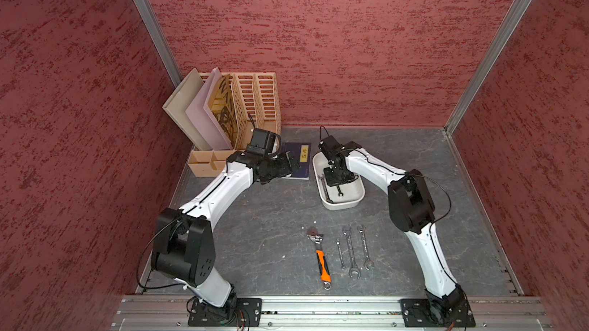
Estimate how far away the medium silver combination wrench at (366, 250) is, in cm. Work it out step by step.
Opposite edges: (363, 229), (370, 271)
True size ≈ 13.4 cm
Size in pixels = sqrt((370 - 363)^2 + (271 - 229)^2) = 43 px
Focal length ≈ 260 px
Depth = focal length * true size / size in pixels = 260 * 13.4 / 43 = 81.0 cm
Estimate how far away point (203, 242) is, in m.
0.446
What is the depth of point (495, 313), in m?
0.774
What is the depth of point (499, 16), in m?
0.879
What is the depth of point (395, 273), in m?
0.830
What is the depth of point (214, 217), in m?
0.494
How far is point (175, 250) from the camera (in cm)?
46.9
